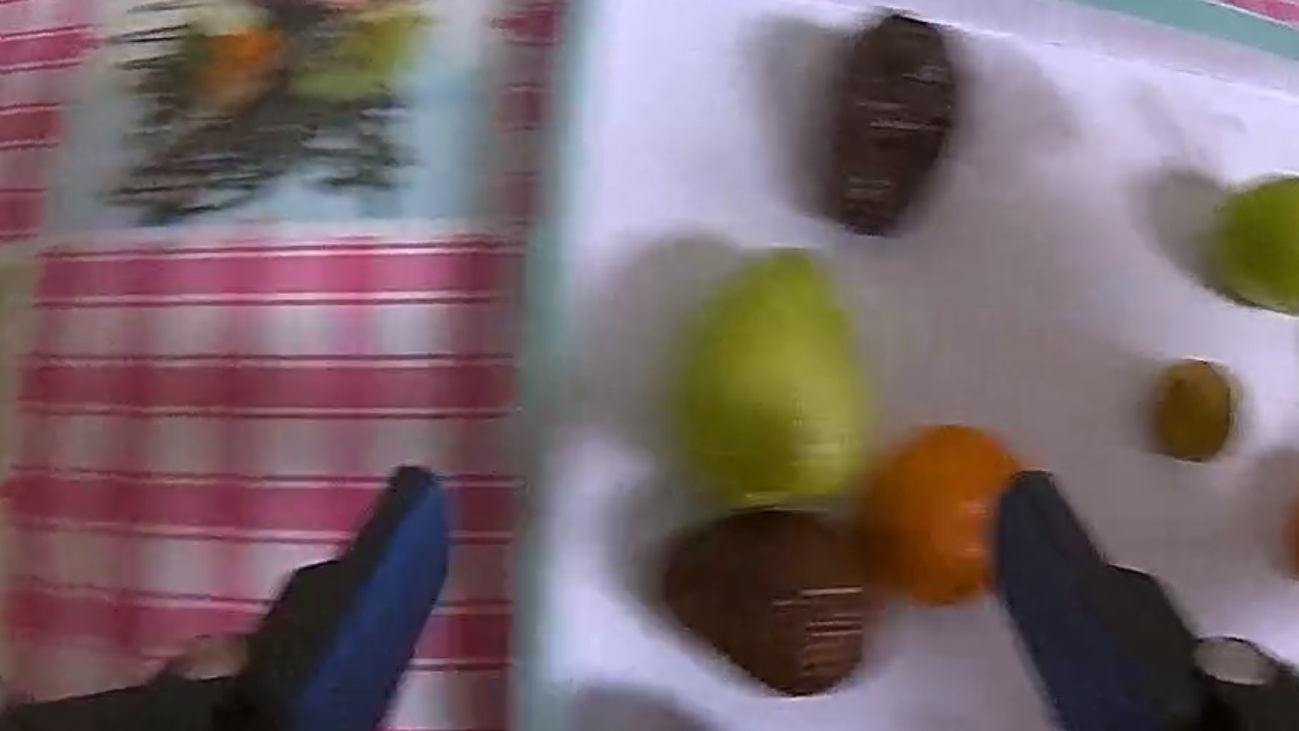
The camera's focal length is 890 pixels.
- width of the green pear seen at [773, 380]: 4 cm
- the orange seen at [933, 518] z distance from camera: 16 cm
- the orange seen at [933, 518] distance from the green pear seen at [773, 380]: 4 cm
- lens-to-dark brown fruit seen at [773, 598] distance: 14 cm
